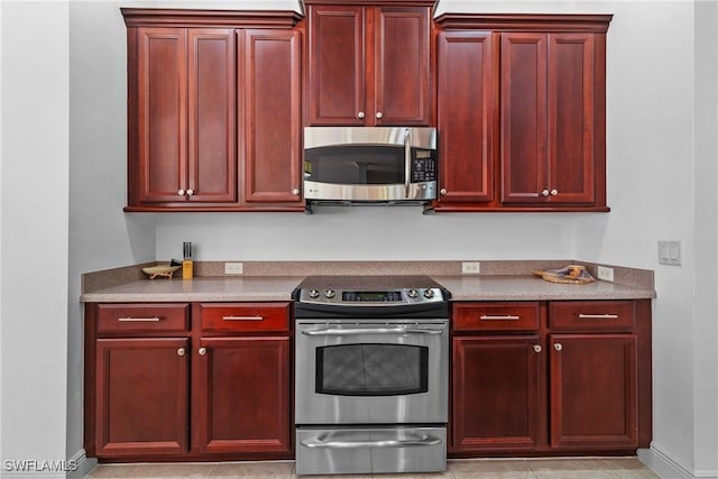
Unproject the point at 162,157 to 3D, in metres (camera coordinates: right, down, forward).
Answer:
(-1.17, -0.49, 2.54)

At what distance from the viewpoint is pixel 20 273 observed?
203 centimetres

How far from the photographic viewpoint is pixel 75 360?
2.11 metres

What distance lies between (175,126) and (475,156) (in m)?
1.79

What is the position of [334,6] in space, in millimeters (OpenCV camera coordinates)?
(-141, -1368, 2504)

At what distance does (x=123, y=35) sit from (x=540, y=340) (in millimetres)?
2905

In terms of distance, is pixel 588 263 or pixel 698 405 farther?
pixel 588 263

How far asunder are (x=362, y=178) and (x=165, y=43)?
1419 mm

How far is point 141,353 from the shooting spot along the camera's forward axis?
7.14 ft

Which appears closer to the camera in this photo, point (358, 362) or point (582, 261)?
point (358, 362)

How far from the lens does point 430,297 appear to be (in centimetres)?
220

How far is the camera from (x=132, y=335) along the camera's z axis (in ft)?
7.14

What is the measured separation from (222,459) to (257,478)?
0.80 feet

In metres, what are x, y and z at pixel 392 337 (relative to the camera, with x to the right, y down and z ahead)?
(0.17, 0.49, 2.16)

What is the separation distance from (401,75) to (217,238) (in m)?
1.59

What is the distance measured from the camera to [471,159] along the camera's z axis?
256 cm

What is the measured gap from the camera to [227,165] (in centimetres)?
255

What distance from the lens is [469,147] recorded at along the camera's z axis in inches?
101

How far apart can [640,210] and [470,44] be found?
4.43 feet

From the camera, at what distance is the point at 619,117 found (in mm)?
2484

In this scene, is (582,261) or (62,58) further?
(582,261)
